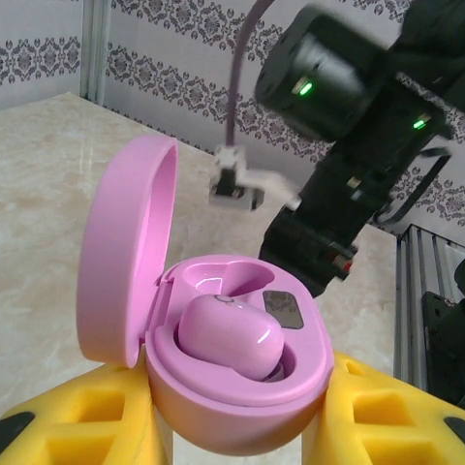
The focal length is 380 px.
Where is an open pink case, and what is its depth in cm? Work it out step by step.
Position in the image: (125, 262)
Edge pixels: (92, 204), (295, 436)
Size in the image = √((295 - 92)² + (436 - 204)²) = 308 px
Actual size ≈ 5.5 cm
Distance = focal length × actual size / size in the image = 380 × 5.5 / 308 = 6.8 cm
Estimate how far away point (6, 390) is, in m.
0.294
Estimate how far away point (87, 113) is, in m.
0.728
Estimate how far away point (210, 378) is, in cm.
6.6
